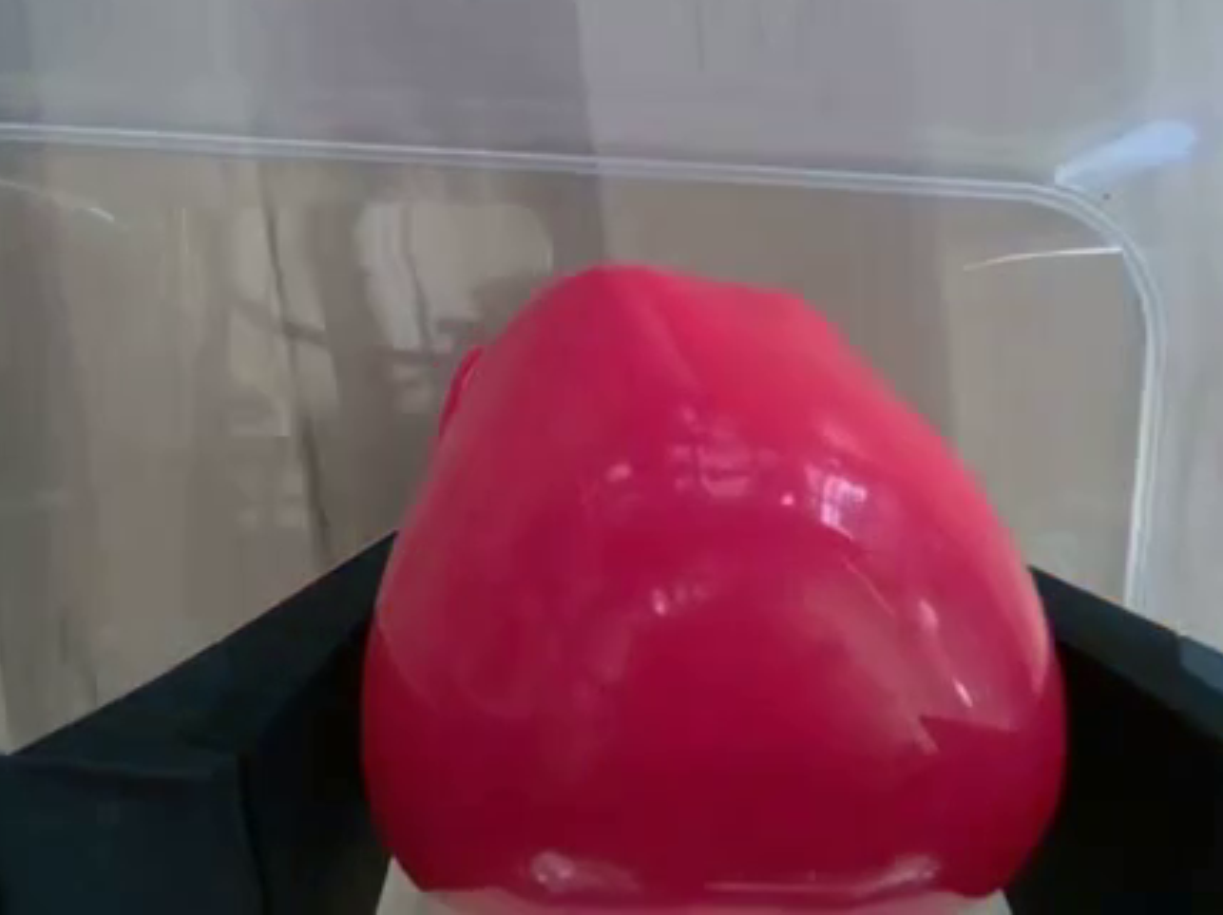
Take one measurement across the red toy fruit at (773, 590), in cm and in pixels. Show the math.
Actual size ~ 5.3 cm
Edges: (380, 590), (1036, 590)
Apparent size = 1036 - 380 = 656 px
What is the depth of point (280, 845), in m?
0.064
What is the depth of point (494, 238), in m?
0.121
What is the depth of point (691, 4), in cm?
11.9
